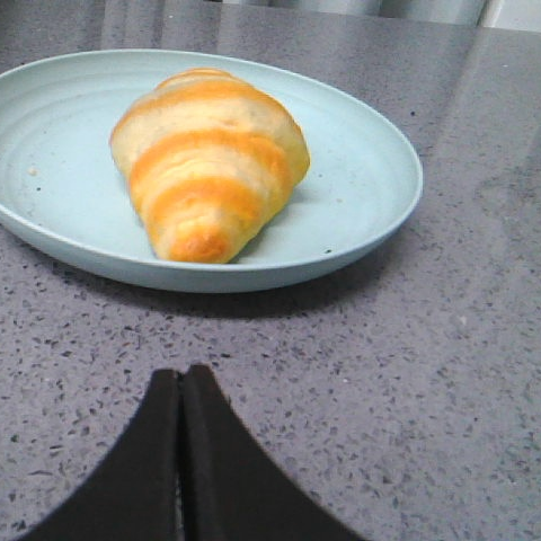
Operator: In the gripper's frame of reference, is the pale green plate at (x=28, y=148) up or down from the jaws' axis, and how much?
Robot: Up by 27 millimetres
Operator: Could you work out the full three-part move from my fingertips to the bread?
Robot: Right by 8 millimetres, up by 34 millimetres, forward by 107 millimetres
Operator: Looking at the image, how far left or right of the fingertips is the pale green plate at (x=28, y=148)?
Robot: Left by 76 millimetres
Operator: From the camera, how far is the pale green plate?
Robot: 267 millimetres
